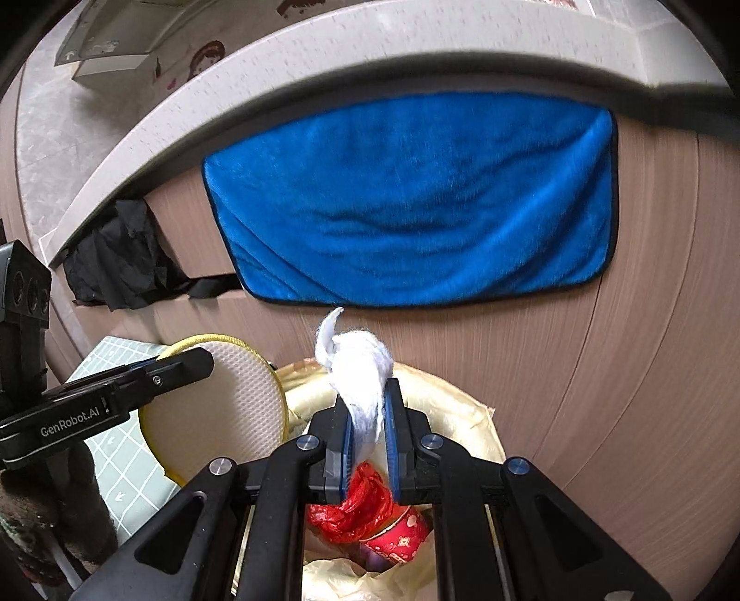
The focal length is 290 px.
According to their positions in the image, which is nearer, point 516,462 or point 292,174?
point 516,462

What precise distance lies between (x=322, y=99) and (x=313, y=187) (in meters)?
0.074

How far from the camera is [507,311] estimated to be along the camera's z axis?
0.763 feet

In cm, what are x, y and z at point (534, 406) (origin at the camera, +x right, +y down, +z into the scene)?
(20.0, 11.3, 28.7)

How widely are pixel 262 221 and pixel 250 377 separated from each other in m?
0.135

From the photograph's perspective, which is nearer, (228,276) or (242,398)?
(242,398)

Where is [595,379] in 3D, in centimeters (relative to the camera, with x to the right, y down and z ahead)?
(26.0, 7.7, 24.3)

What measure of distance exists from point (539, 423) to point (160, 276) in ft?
1.706

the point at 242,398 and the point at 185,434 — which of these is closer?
the point at 185,434

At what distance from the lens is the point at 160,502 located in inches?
6.96

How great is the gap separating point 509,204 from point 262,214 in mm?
199

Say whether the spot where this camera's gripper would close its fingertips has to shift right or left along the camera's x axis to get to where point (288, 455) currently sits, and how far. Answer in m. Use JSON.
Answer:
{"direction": "left", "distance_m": 0.024}

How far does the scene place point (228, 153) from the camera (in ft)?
0.669

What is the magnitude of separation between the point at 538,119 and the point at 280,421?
28.6cm

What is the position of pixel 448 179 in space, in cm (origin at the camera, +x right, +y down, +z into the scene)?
(5.6, -9.3, 17.9)

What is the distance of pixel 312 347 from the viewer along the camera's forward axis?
0.316 meters

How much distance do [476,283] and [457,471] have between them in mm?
174

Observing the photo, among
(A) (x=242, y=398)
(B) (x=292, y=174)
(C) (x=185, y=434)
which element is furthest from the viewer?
(B) (x=292, y=174)

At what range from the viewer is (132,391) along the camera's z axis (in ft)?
0.323

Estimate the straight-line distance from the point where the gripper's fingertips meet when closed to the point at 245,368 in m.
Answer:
0.095

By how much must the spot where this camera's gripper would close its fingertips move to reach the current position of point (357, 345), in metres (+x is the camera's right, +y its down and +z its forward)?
(-0.007, -0.020, 0.015)

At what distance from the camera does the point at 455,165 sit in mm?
172

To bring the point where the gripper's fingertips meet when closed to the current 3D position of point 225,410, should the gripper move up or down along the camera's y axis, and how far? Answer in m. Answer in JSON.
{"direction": "down", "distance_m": 0.029}

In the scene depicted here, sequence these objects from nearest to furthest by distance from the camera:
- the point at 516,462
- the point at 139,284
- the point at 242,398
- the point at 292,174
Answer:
the point at 516,462, the point at 242,398, the point at 292,174, the point at 139,284

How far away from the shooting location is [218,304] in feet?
1.058

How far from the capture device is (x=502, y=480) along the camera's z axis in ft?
0.208

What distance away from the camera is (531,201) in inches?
6.67
